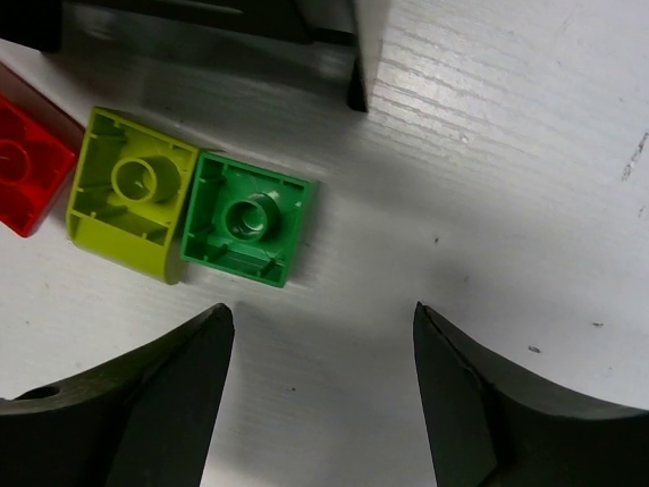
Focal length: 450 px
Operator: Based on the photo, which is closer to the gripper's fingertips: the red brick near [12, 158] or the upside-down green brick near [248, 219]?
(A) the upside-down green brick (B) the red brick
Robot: A
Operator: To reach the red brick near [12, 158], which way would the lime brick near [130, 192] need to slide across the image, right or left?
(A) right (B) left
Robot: B
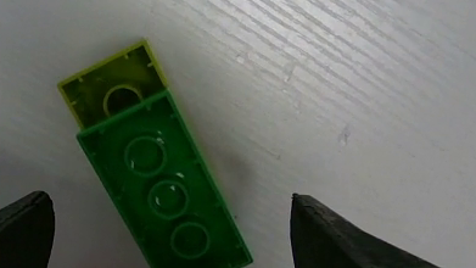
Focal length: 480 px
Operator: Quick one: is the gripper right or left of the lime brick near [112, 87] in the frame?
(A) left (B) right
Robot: B
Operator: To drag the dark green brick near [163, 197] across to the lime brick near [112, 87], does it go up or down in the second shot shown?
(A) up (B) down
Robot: A
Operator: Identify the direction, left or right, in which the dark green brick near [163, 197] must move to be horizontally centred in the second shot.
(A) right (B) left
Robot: A
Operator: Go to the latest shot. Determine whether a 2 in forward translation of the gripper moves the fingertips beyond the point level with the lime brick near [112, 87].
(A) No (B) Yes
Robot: B
